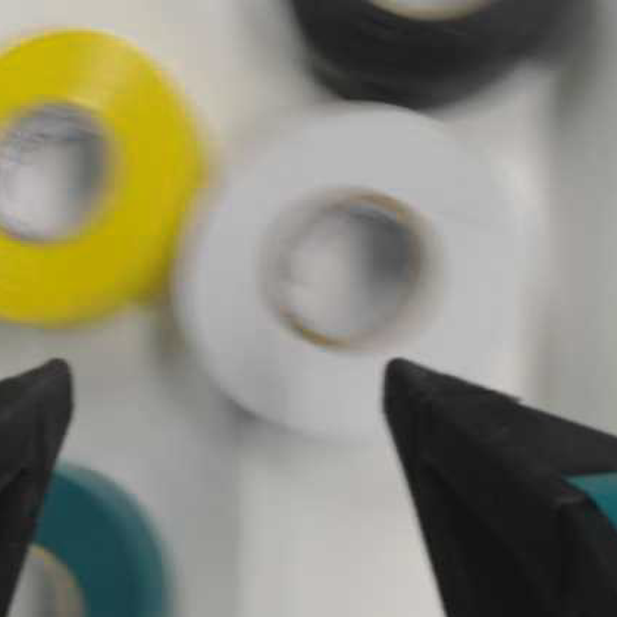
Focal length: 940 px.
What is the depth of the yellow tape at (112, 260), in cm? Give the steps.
Physical size ≈ 7.0 cm
Edge pixels: (8, 318), (108, 36)
Size in the image = √((108 - 8)² + (318 - 36)²) = 299 px
Distance = focal length · physical size / size in the image = 940 · 7.0 / 299 = 22.0 cm
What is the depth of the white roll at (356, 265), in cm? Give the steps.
Physical size ≈ 7.4 cm
Edge pixels: (194, 349), (503, 191)
Size in the image = √((503 - 194)² + (349 - 191)²) = 347 px
Distance = focal length · physical size / size in the image = 940 · 7.4 / 347 = 20.0 cm
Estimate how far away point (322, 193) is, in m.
0.206
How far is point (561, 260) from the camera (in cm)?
20.7
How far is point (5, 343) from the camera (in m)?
0.239
